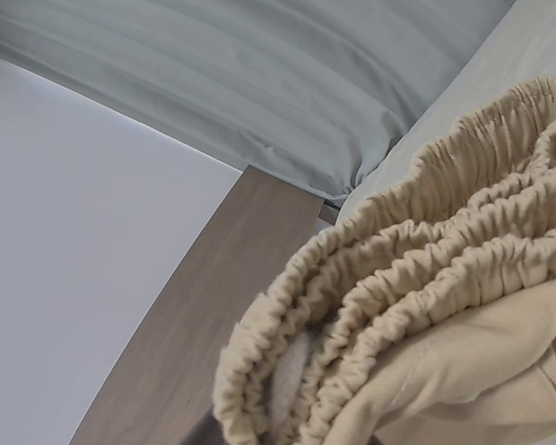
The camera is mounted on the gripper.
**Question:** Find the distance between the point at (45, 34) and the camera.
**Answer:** Along the camera's viewing axis, the point at (45, 34) is 1.158 metres out.

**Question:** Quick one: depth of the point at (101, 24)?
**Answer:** The distance from the camera to the point at (101, 24) is 1.065 metres.

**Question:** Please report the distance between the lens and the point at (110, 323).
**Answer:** In camera coordinates, the point at (110, 323) has a depth of 0.907 metres.

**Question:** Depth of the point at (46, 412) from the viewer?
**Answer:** In camera coordinates, the point at (46, 412) has a depth of 0.686 metres.

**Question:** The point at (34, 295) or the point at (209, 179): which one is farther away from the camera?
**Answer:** Comparing the point at (209, 179) and the point at (34, 295), the more distant object is the point at (209, 179).

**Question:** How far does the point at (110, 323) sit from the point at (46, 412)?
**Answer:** Taking depth into account, the point at (46, 412) and the point at (110, 323) are 0.369 metres apart.

